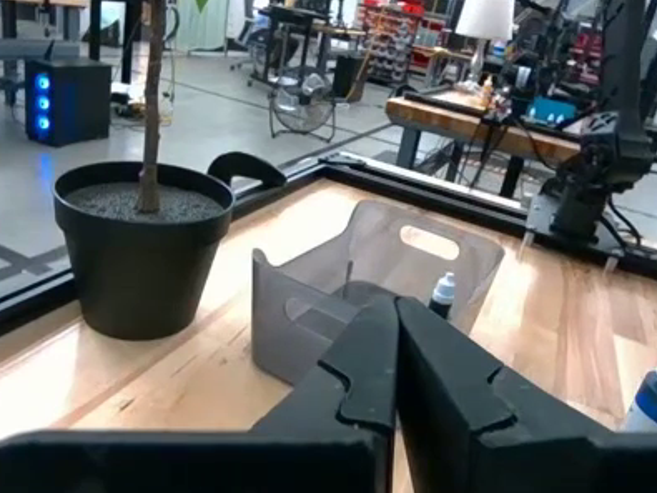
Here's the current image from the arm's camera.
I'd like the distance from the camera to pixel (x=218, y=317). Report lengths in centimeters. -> 43.2 cm.
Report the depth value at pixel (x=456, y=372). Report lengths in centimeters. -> 7.2 cm.
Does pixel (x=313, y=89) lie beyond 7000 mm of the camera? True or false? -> False.
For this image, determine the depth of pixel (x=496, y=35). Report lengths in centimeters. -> 151.0 cm.
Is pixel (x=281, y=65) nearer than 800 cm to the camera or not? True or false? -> True.
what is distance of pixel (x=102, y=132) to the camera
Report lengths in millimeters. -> 3205 mm.
